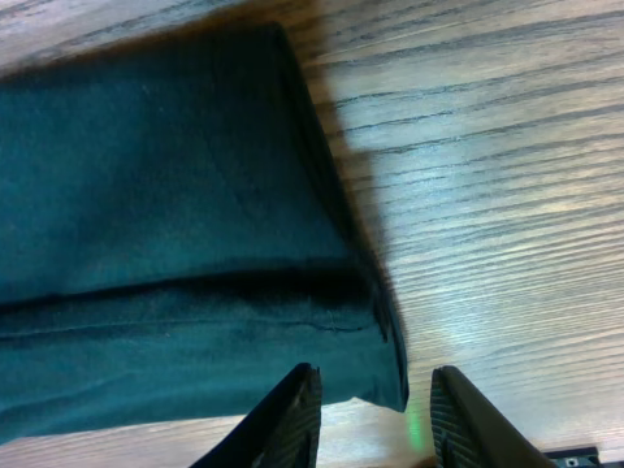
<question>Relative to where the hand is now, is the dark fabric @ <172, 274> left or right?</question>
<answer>left</answer>
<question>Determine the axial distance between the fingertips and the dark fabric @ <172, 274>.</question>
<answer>5.6 cm</answer>
